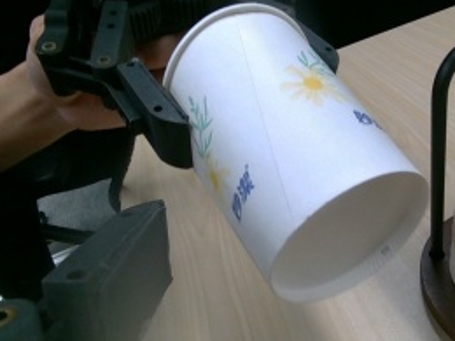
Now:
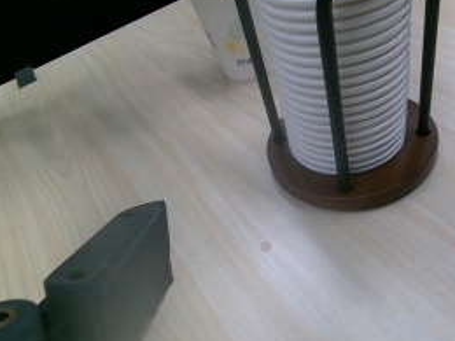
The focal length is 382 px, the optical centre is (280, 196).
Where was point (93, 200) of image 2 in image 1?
[224, 268]
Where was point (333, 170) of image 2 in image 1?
out of view
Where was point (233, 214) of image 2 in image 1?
[371, 334]
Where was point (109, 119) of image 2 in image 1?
hidden
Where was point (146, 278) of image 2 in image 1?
on the gripper
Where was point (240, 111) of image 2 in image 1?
hidden
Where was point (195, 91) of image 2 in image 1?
hidden
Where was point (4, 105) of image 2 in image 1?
hidden
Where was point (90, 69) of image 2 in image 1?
hidden
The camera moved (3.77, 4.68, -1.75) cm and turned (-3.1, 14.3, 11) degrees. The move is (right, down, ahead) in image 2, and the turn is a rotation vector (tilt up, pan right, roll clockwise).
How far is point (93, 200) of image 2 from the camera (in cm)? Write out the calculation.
Match in image 1: (224, 268)
Lens distortion: small
Without the rotation = (224, 268) rotated by (3.1, -14.3, -11) degrees = (137, 270)
Disparity in y = 270 - 200 = 70 px
Pixels from centre = 270 - 196 = 74 px
Depth = (focal length · move down - pixels from centre · move ahead) / disparity = (382 · 4.68 - 74 · (-1.75)) / 70 = (1787.76 - (-129.5)) / 70 = 1917.26 / 70 = 27.4 cm
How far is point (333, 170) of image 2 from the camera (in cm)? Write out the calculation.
Match in image 1: out of view, so can't triangulate
Estimated depth ≈ 21.8 cm
